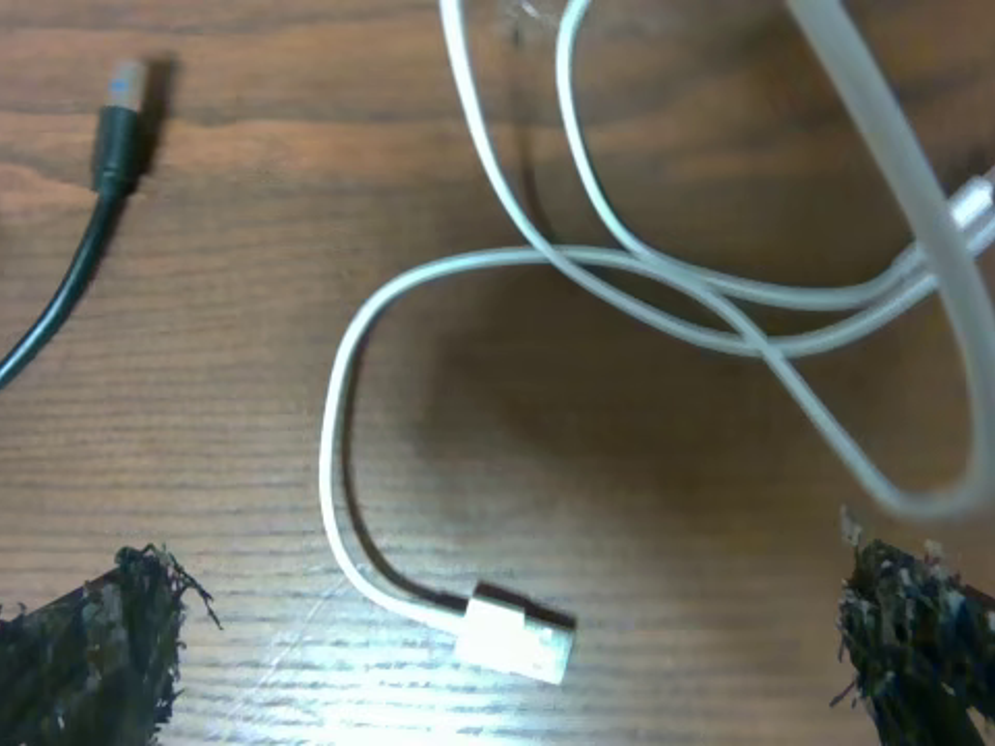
In camera coordinates, the plug at (517, 635) has a depth of 6 inches.
The physical length of the plug at (517, 635) comes to roughly 1 inch.
